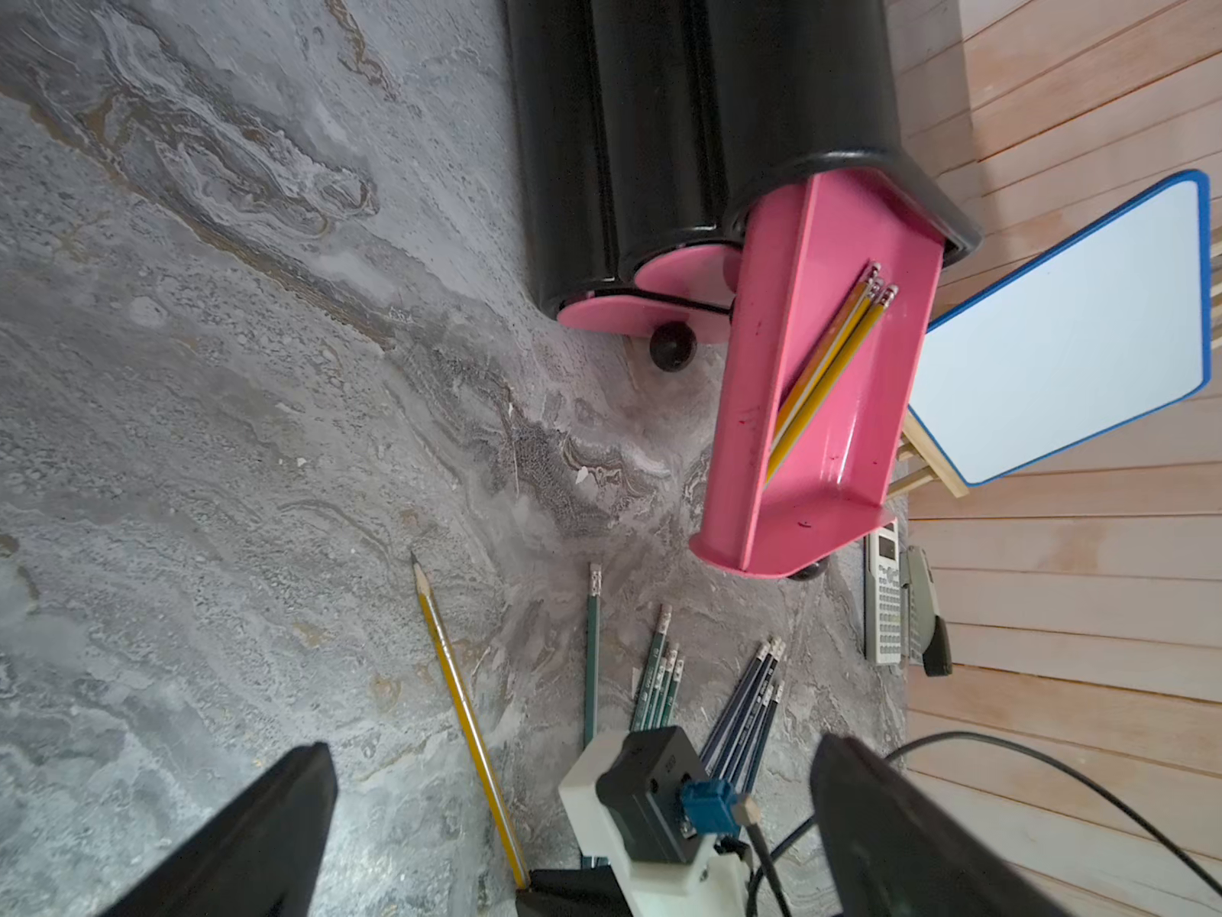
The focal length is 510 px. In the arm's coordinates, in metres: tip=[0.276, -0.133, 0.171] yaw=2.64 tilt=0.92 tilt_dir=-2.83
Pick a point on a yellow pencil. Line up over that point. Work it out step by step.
Yellow pencil: pixel (421, 581)
Spot straight below the gripper: (317, 645)
Gap right in the picture ≈ 0.043 m
Gap up in the picture ≈ 0.024 m
Picture right, in the arm's axes = (cos(yaw), sin(yaw)) = (cos(2.64), sin(2.64)) = (-0.877, 0.481)
Picture up, in the arm's axes = (-sin(yaw), cos(yaw)) = (-0.481, -0.877)
Move = gap right × picture right + gap up × picture up = 0.043 × (-0.877, 0.481) + 0.024 × (-0.481, -0.877) = (-0.049, 0.000) m
Target = tip + move = (0.276, -0.133) + (-0.049, 0.000) = (0.227, -0.133) m
Length of the move = √((-0.049)² + 0.000²) = 0.049 m
Lined up before the move (within 0.02 m)? 0.049 ≥ 0.02, so no
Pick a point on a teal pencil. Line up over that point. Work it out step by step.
Teal pencil: pixel (660, 635)
Spot straight below the gripper: (317, 645)
Gap right in the picture ≈ 0.213 m
Gap up in the picture ≈ -0.017 m
Picture right, in the arm's axes = (cos(yaw), sin(yaw)) = (cos(2.64), sin(2.64)) = (-0.877, 0.481)
Picture up, in the arm's axes = (-sin(yaw), cos(yaw)) = (-0.481, -0.877)
Move = gap right × picture right + gap up × picture up = 0.213 × (-0.877, 0.481) + (-0.017) × (-0.481, -0.877) = (-0.179, 0.117) m
Target = tip + move = (0.276, -0.133) + (-0.179, 0.117) = (0.097, -0.016) m
Length of the move = √((-0.179)² + 0.117²) = 0.214 m
Lined up before the move (within 0.02 m)? 0.214 ≥ 0.02, so no
